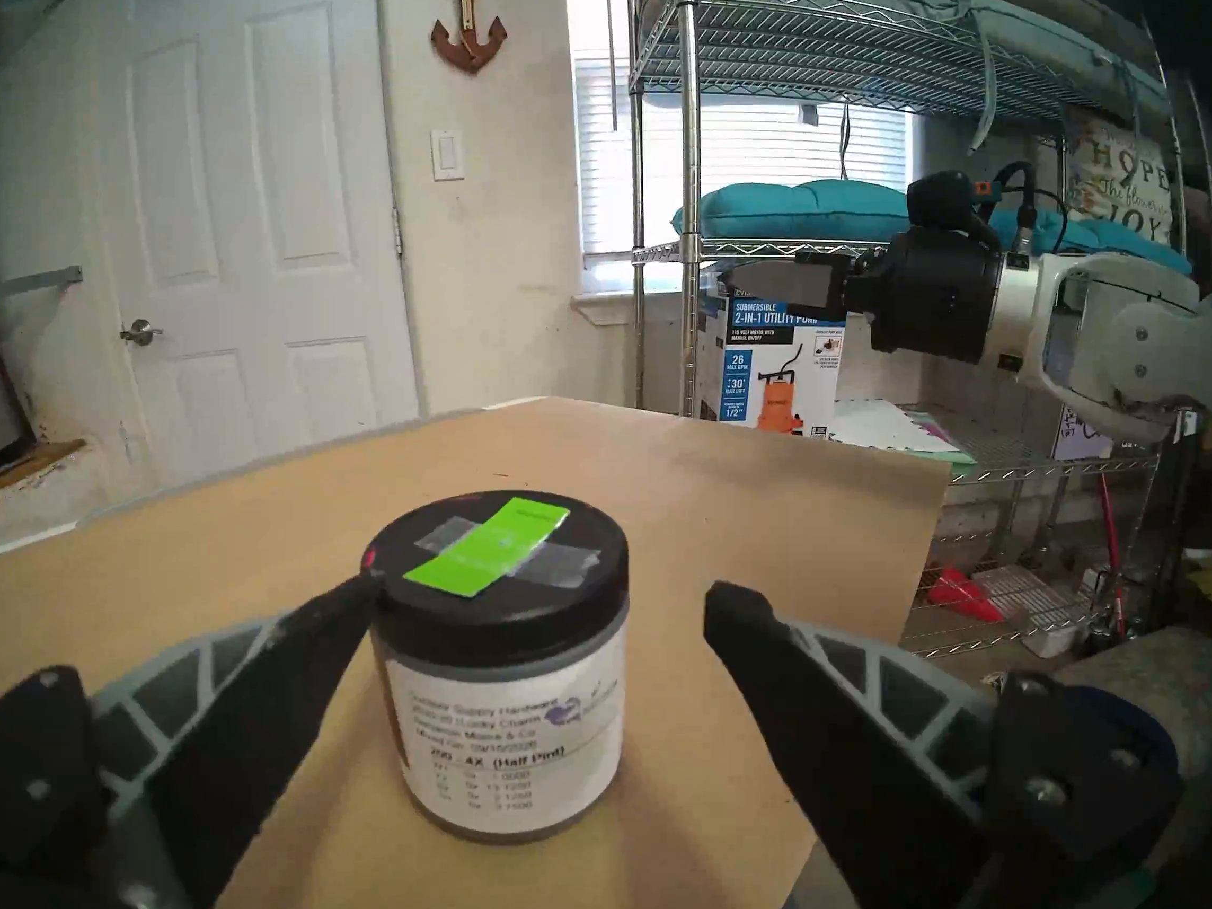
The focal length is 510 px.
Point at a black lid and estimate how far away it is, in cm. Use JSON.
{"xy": [509, 591], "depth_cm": 11.6}
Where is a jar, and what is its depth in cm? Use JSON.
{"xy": [509, 732], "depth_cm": 11.7}
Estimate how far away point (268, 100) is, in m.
1.065
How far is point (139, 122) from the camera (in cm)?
105.4
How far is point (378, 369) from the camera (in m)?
1.302
